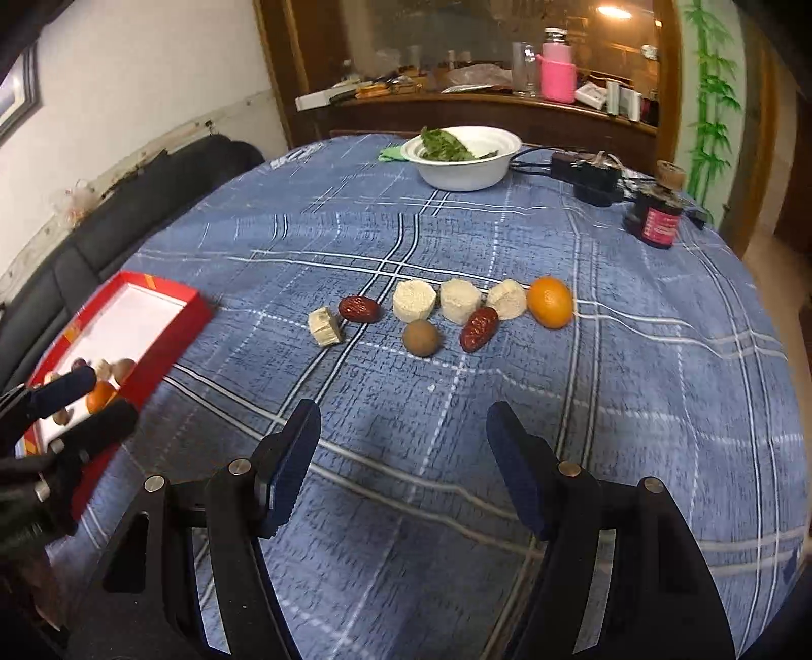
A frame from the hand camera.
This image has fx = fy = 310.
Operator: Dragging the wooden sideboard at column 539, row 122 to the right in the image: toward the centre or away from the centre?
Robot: away from the centre
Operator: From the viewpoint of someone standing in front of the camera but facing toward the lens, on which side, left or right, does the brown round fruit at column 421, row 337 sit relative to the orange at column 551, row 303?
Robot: right
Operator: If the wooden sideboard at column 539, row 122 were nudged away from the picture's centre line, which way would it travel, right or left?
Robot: right
